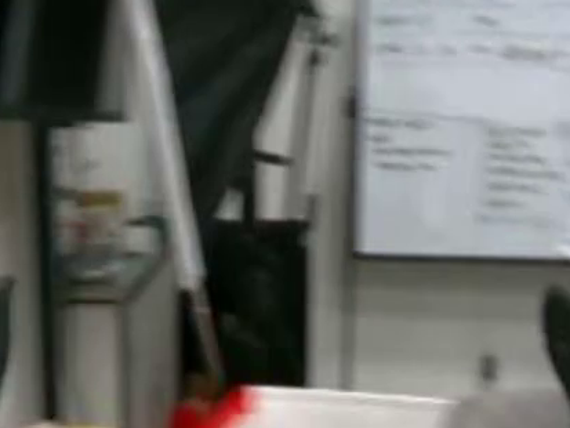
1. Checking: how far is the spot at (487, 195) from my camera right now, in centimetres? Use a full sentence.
Looking through the camera, the spot at (487, 195) is about 255 centimetres away.
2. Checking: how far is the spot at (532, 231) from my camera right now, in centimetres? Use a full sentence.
Looking through the camera, the spot at (532, 231) is about 258 centimetres away.
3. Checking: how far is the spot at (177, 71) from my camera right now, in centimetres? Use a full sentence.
Looking through the camera, the spot at (177, 71) is about 120 centimetres away.
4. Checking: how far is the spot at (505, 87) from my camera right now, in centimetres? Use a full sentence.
Looking through the camera, the spot at (505, 87) is about 251 centimetres away.
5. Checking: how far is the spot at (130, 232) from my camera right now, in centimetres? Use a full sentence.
Looking through the camera, the spot at (130, 232) is about 230 centimetres away.
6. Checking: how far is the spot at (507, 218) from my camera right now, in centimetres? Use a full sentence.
Looking through the camera, the spot at (507, 218) is about 257 centimetres away.
